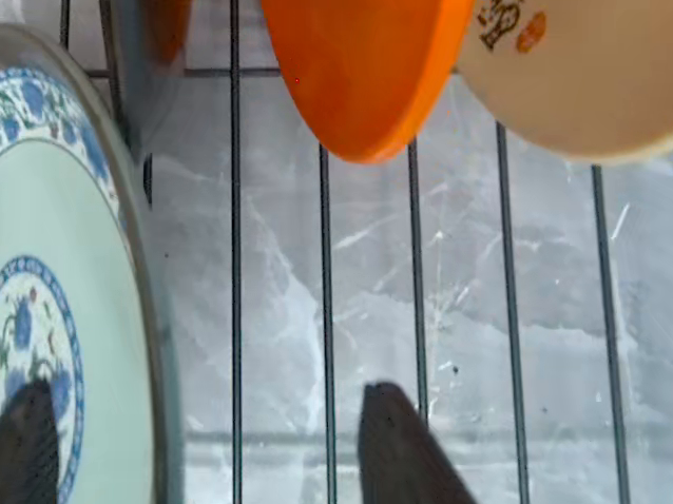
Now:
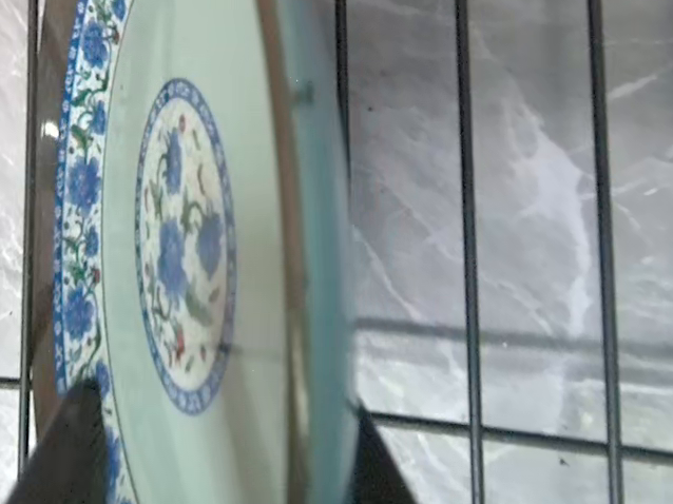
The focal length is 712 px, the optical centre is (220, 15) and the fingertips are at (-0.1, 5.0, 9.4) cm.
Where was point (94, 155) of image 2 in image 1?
out of view
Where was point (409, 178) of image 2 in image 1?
[195, 313]
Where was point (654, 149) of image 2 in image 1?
[366, 285]
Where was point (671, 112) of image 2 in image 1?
[375, 257]
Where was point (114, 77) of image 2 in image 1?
out of view
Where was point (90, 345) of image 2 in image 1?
out of view
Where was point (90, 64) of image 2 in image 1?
out of view
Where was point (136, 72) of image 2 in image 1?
out of view
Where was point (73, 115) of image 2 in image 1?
out of view
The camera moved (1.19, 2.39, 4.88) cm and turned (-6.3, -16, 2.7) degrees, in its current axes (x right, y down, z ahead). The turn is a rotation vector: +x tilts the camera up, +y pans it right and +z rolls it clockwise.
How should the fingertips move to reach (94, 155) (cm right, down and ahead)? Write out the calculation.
In image 1: out of view, so can't triangulate
Estimated depth ~ 16.1 cm
Right of the camera ~ -2.9 cm
Down from the camera ~ 3.0 cm
Offset = (right, down, depth) - fingertips = (-2.9, 3.0, 16.1) - (-0.1, 5.0, 9.4) = (-2.8, -2.0, 6.7) cm
Would the fingertips close on that exact spot? no
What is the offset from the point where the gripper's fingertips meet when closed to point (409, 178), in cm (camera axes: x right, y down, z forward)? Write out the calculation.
In image 1: (195, 313)
Lens distortion: small, but non-square pixels can throw off triangulation
Estimated depth ~ 17.6 cm
Right of the camera ~ 4.7 cm
Down from the camera ~ 3.8 cm
Offset = (right, down, depth) - fingertips = (4.7, 3.8, 17.6) - (-0.1, 5.0, 9.4) = (4.8, -1.2, 8.2) cm
Would the fingertips close on that exact spot? no
